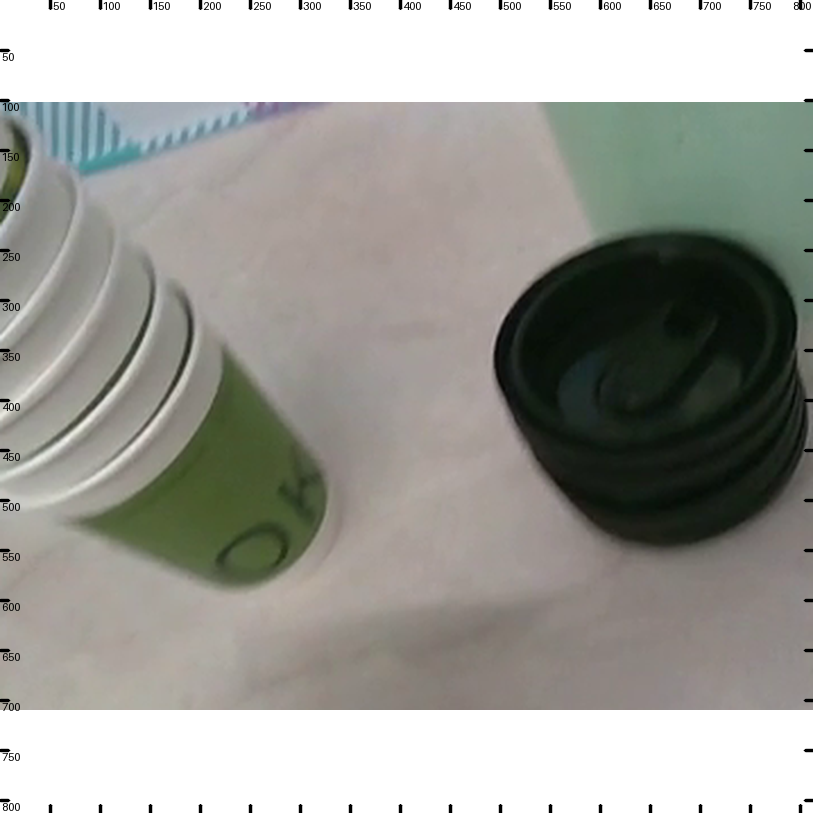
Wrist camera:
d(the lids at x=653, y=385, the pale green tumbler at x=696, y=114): 7.8 cm
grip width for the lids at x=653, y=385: 8.4 cm
